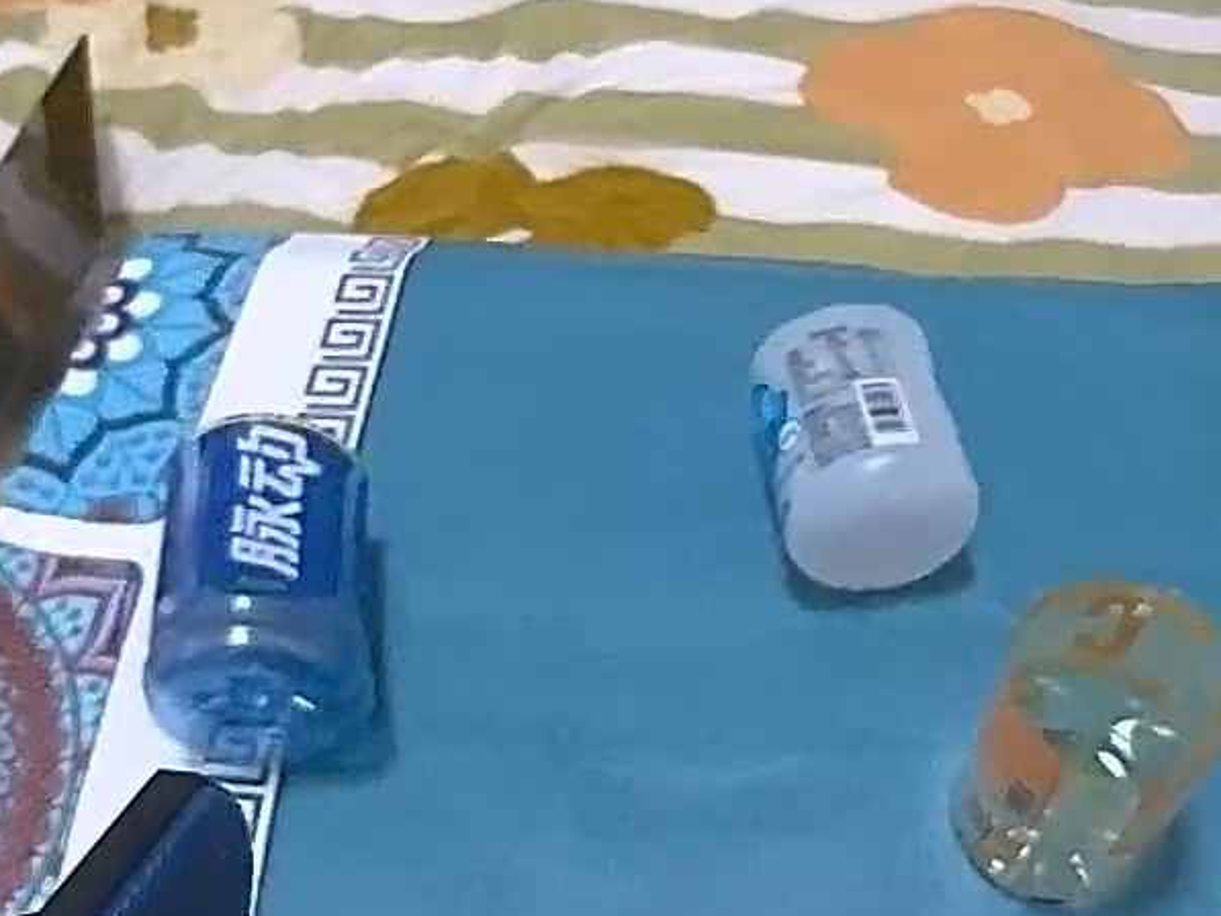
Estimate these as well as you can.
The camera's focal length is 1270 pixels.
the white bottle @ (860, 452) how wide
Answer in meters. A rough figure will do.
0.06
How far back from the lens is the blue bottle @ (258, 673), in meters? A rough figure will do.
0.31
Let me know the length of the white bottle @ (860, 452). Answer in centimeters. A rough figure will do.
9
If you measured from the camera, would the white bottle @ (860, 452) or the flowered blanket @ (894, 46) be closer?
white bottle
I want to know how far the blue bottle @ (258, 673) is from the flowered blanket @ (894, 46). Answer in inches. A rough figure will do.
31
